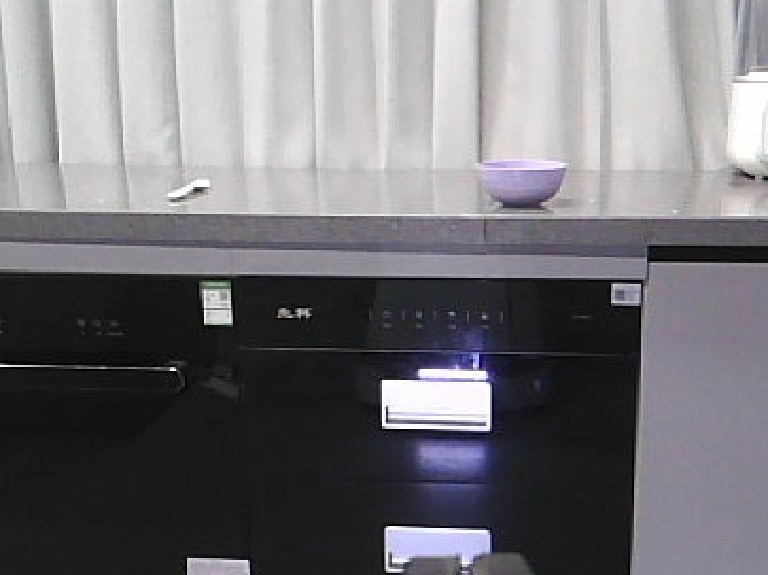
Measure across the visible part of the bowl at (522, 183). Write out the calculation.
Actual size: about 11.5 cm
Edges: (482, 183), (563, 183)
Size in the image = 563 - 482 = 81 px
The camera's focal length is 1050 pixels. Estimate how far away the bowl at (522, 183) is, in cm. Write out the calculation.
Distance = focal length * actual size / size in the image = 1050 * 11.5 / 81 = 149.1 cm
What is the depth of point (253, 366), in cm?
155.3
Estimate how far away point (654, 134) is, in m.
2.014
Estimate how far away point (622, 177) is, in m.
1.896
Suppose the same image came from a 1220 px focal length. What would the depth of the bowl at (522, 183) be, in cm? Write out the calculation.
Distance = focal length * actual size / size in the image = 1220 * 11.5 / 81 = 173.2 cm
